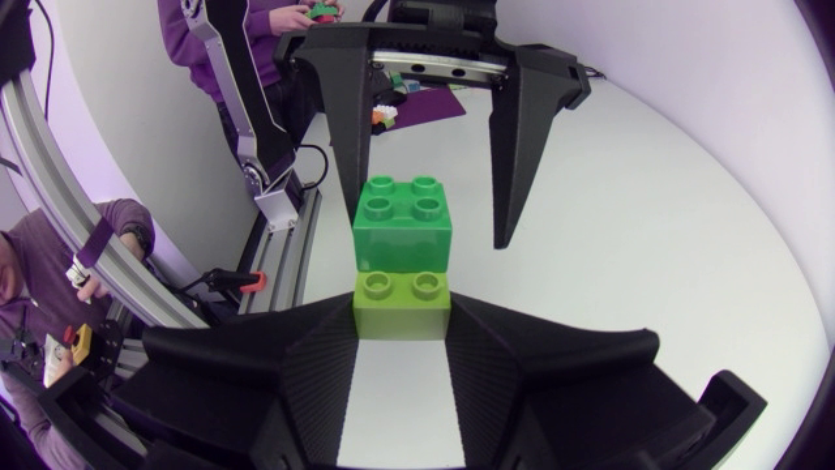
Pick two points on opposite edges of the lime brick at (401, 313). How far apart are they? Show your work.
Real span ≈ 2.4 cm
Opposite edges: (401, 340), (402, 273)
Span in the image = √((402 - 401)² + (340 - 273)²) = 67 px
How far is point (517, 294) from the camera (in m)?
0.319
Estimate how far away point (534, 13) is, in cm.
101.6
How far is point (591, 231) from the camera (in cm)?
35.4
